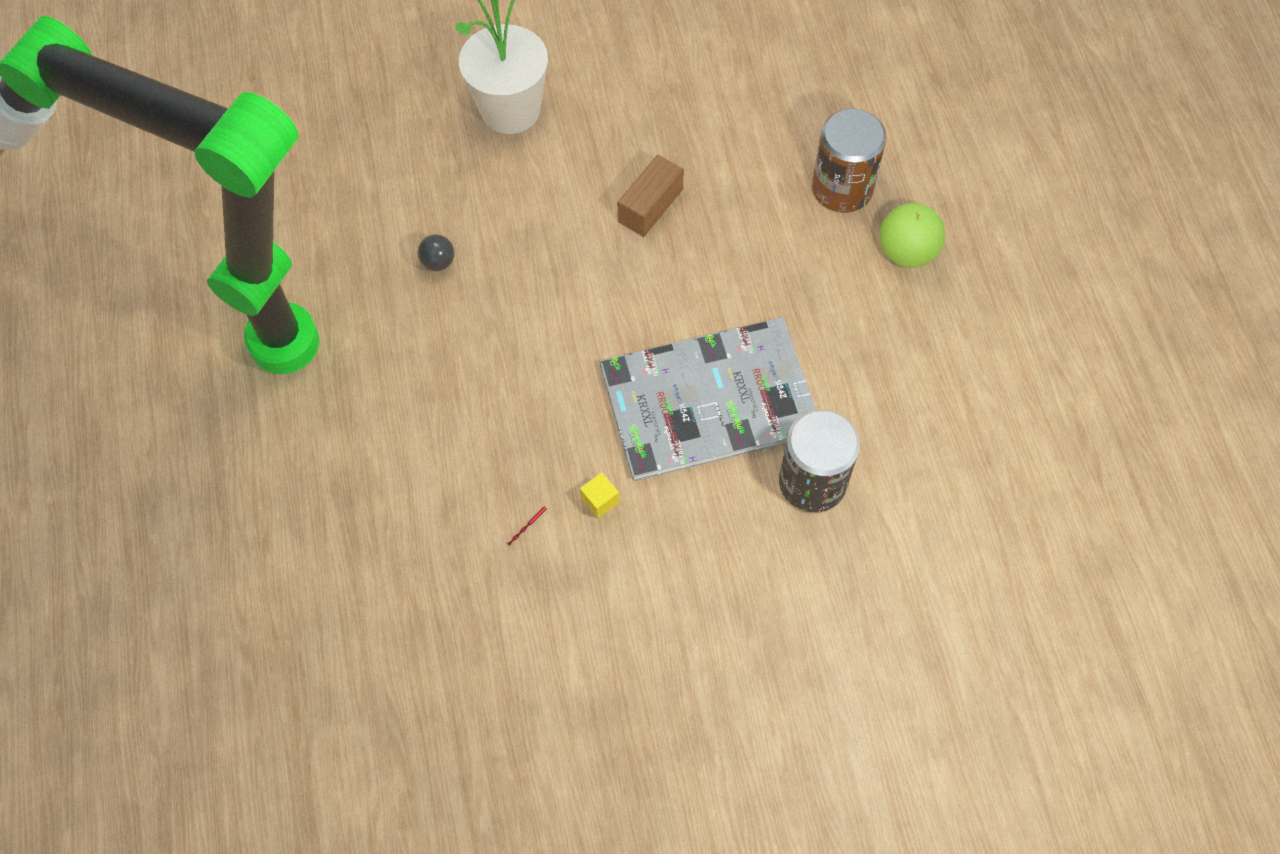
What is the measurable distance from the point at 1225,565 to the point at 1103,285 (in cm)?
35.2

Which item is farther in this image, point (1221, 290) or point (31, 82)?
point (1221, 290)

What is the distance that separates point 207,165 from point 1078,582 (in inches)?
37.62

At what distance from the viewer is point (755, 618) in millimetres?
1460

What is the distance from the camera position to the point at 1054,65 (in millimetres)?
1762

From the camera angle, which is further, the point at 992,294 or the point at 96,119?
the point at 96,119

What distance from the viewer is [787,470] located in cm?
145.7

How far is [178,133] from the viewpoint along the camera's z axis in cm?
121.8

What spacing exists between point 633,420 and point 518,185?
1.145ft

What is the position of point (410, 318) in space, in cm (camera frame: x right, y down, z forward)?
(-26.4, -12.5, 161.5)

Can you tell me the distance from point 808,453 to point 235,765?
25.70 inches

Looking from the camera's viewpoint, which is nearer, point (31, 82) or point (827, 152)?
point (31, 82)

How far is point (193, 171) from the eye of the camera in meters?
1.703

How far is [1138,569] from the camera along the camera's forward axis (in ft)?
4.854

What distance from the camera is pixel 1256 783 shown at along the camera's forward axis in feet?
4.543

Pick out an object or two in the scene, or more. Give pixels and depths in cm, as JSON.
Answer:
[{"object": "block", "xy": [650, 195], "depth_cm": 163.1}, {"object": "book", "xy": [706, 397], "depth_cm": 155.4}]

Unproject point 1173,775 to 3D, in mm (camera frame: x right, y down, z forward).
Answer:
(528, 345, 1388)

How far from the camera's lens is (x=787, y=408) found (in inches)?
60.94
